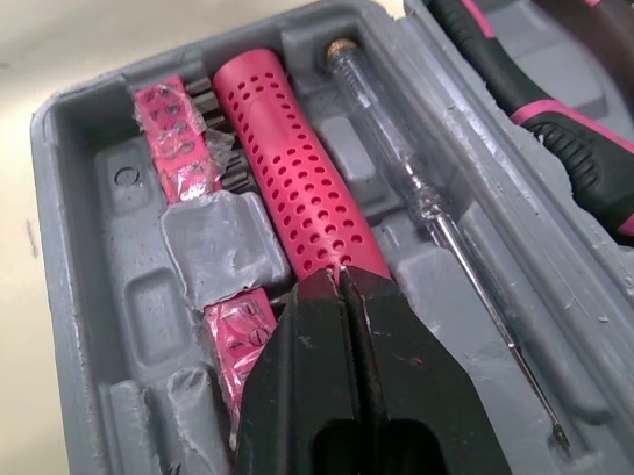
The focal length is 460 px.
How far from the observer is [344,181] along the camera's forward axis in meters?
0.136

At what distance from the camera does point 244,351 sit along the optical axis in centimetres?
11.0

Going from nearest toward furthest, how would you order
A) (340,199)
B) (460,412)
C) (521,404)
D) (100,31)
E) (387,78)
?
(460,412) < (521,404) < (340,199) < (387,78) < (100,31)

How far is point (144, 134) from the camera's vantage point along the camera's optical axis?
15.7 centimetres

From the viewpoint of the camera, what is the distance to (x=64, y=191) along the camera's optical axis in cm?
13.4

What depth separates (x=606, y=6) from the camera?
0.150 m

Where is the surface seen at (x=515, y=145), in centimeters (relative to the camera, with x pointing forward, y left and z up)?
(12.9, -5.5, 2.5)

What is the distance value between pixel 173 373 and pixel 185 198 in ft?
0.160

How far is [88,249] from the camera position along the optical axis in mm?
130

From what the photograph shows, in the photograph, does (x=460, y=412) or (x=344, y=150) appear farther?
(x=344, y=150)

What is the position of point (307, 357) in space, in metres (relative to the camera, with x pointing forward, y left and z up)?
(0.066, 0.001, -0.018)

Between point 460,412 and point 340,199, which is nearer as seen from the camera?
point 460,412

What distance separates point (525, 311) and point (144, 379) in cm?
9.6

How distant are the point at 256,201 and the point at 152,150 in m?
0.038

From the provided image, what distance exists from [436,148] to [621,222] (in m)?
0.050

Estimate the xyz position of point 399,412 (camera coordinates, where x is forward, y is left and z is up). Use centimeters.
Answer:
(5.8, -1.0, -2.3)

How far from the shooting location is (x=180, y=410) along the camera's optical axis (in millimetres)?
106

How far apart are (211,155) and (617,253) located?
111 mm

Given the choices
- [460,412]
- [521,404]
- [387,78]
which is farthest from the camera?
[387,78]

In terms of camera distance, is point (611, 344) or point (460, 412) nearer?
point (460, 412)

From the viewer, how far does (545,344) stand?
106mm

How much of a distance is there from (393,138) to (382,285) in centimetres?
6.5

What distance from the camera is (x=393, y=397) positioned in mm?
60
